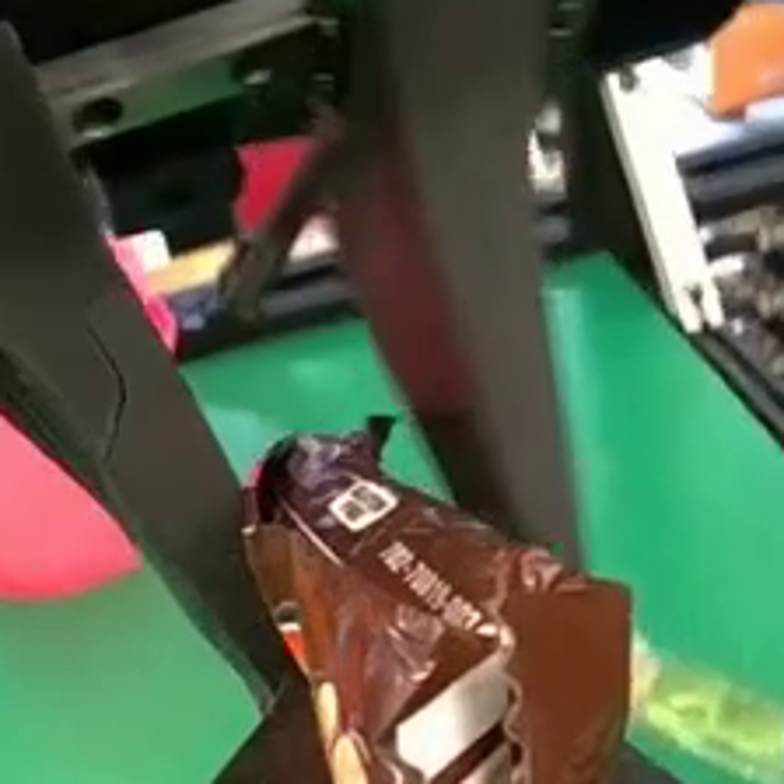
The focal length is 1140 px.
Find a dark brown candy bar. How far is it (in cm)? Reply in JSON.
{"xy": [453, 635], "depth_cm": 7.1}
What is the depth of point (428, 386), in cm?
13.5
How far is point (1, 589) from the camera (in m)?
0.509
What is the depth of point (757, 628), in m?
0.383
